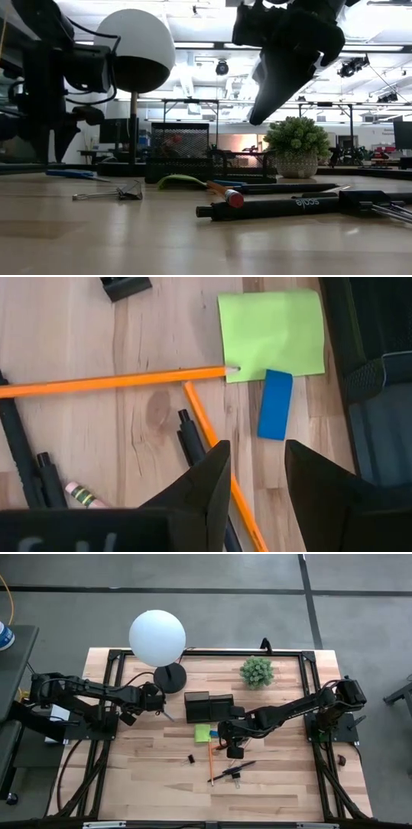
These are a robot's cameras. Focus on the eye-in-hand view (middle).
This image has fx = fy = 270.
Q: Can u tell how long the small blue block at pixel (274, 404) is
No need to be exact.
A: 5 centimeters.
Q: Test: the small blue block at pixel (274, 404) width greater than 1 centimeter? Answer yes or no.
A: Yes.
